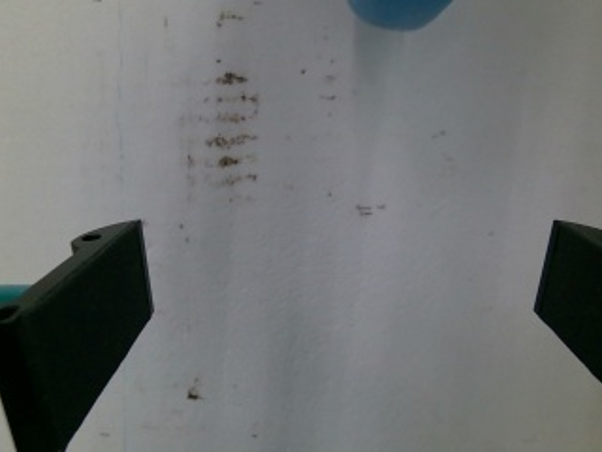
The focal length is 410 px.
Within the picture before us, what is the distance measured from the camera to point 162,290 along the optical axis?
0.233 m

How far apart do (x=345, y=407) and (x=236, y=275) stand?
9.9 cm

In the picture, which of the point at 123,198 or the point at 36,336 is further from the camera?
the point at 123,198

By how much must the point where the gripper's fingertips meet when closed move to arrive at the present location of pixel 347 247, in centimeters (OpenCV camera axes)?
(1.5, 0.5, 11.7)

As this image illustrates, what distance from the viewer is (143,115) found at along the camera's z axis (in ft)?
0.749

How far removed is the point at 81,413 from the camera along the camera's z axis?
0.071 meters

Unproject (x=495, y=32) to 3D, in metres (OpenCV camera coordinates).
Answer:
(0.107, -0.106, 0.222)

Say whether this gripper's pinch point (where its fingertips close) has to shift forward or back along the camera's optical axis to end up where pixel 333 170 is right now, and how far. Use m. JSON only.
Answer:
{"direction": "forward", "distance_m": 0.114}

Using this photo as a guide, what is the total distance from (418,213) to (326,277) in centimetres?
6.3

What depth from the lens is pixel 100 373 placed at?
7.8 centimetres

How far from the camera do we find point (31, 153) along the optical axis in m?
0.231

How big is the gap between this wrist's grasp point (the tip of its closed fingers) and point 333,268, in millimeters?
119

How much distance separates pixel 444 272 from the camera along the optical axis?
0.754 ft

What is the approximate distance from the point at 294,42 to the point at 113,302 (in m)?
0.186

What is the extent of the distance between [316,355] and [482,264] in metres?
0.107

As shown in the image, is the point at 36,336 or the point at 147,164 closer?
the point at 36,336

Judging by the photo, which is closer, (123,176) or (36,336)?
(36,336)

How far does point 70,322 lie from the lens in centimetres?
6.9

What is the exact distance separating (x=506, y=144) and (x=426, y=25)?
0.079 m

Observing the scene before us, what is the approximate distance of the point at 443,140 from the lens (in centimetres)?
22.6

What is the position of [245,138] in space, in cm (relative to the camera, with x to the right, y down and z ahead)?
(-3.1, -4.9, 22.8)

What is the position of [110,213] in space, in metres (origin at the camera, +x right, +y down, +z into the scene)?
(-0.108, -0.007, 0.232)

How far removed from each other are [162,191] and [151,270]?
1.78 inches

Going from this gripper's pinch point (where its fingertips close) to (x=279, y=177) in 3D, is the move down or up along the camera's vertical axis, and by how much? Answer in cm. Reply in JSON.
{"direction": "up", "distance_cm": 3.4}

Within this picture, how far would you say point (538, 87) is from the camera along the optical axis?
22.3 cm
